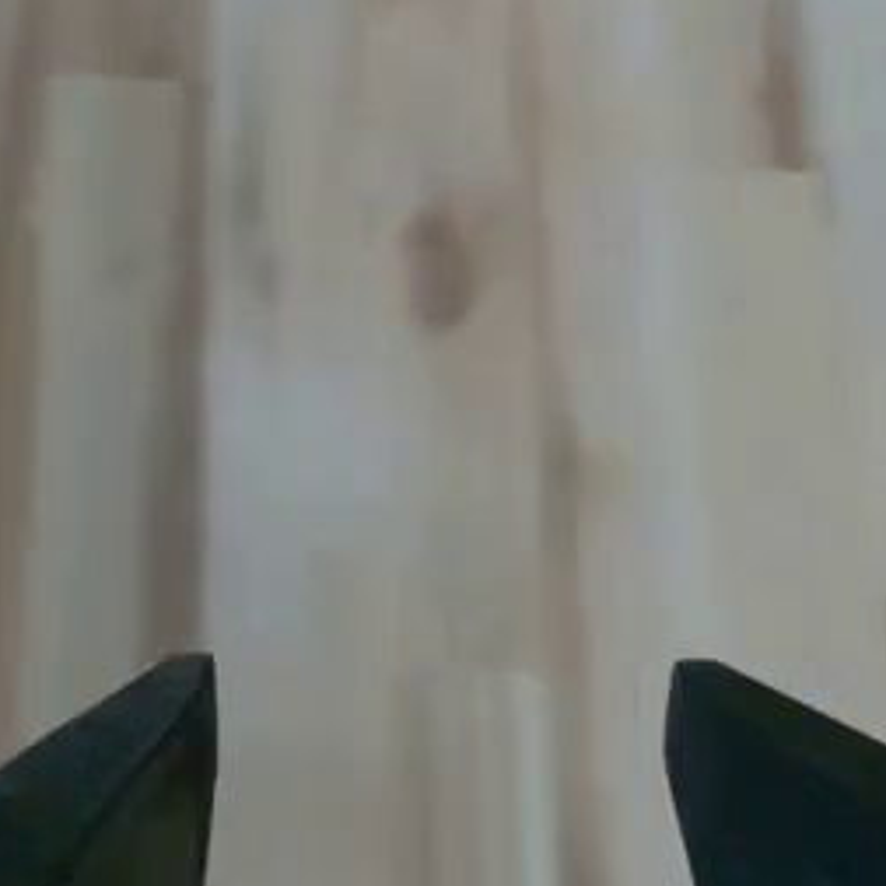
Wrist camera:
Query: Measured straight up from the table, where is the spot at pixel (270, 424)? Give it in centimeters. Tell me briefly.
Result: Measured up from the table, the spot at pixel (270, 424) is at 0.0 cm.
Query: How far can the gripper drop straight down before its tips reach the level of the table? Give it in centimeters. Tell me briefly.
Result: To bring its tips level with the table, the hand must descend 18.2 cm.
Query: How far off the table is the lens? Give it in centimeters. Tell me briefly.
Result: The camera is 29.1 cm above the table.
